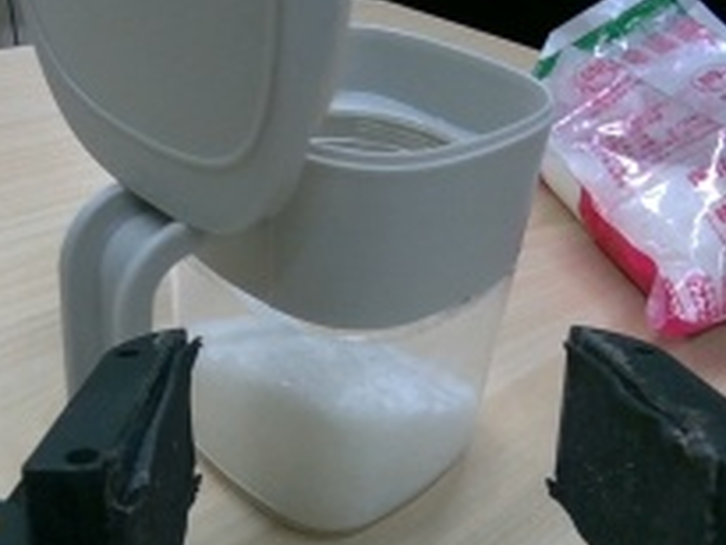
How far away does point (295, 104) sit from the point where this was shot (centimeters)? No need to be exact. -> The camera is 10 centimeters from point (295, 104).
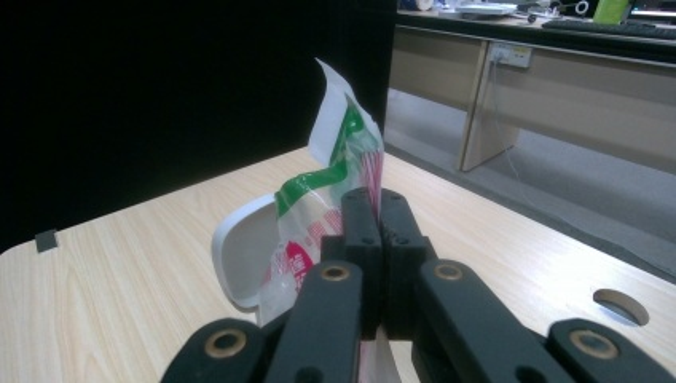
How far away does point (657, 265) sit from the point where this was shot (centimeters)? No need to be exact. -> The camera is 140 centimeters from point (657, 265).
